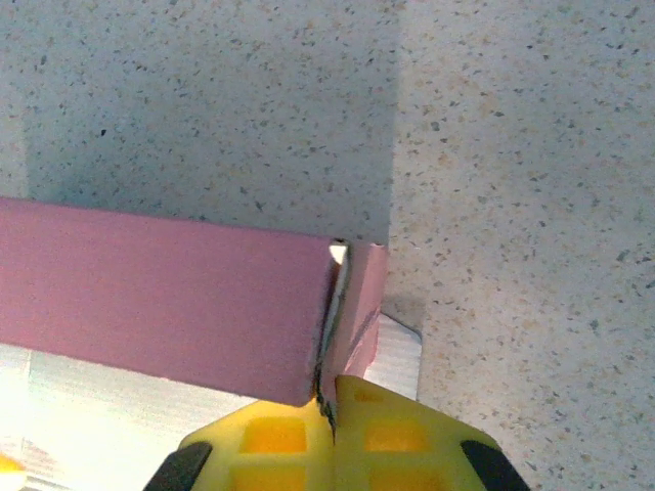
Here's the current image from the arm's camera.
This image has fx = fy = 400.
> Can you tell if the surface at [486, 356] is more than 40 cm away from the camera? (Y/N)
N
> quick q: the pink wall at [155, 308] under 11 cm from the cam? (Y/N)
Y
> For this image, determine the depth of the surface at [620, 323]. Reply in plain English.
From the lens, the surface at [620, 323] is about 17.0 cm away.
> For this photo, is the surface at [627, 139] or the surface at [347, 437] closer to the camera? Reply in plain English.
Looking at the surface at [627, 139] and the surface at [347, 437], the camera sits closer to the surface at [347, 437].
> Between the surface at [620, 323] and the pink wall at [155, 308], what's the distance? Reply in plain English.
The surface at [620, 323] and the pink wall at [155, 308] are 18.6 cm apart.
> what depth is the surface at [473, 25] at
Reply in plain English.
The camera sees the surface at [473, 25] at a depth of 18.2 cm.
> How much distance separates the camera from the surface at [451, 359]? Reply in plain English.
In this image, the depth of the surface at [451, 359] is roughly 18.3 cm.
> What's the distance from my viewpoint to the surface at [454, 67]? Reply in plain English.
The surface at [454, 67] lies at roughly 18.4 cm from the camera.
